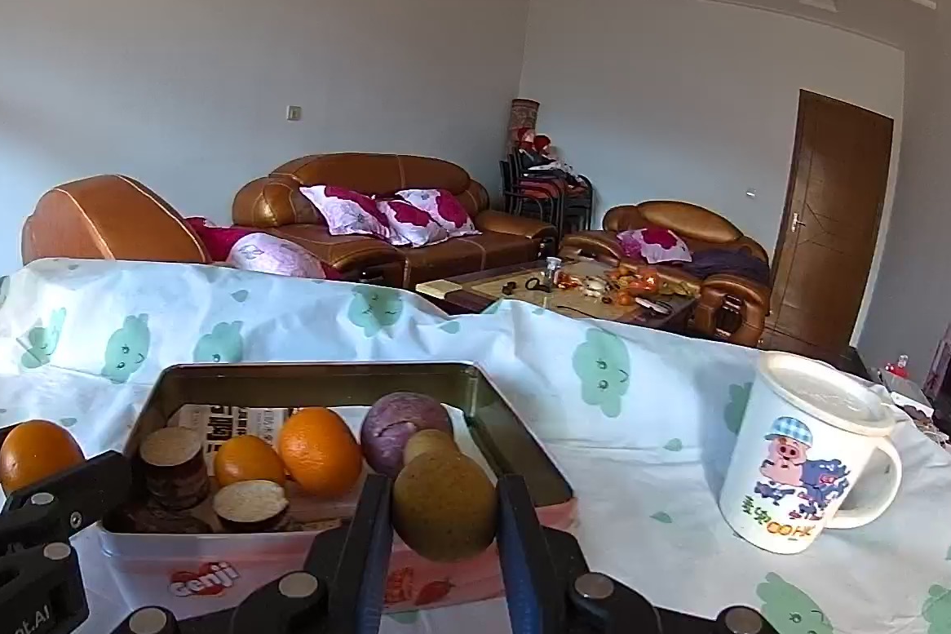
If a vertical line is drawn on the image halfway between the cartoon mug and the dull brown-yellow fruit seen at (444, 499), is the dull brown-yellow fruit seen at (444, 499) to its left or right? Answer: left
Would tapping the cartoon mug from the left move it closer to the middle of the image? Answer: no
